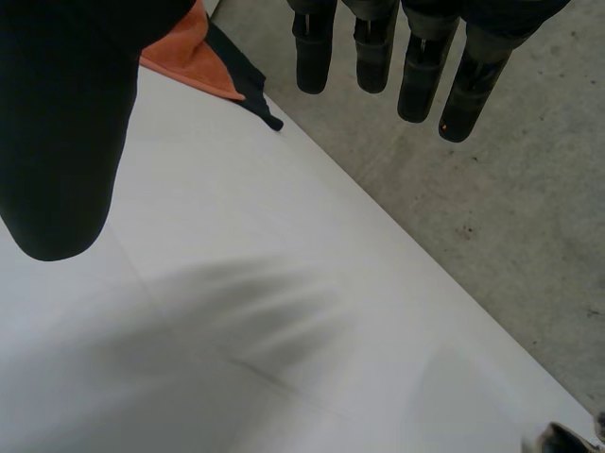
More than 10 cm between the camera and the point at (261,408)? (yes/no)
yes
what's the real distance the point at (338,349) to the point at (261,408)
around 9.1 cm
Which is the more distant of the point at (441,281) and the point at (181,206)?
the point at (441,281)
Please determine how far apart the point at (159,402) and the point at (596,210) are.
around 61.5 cm
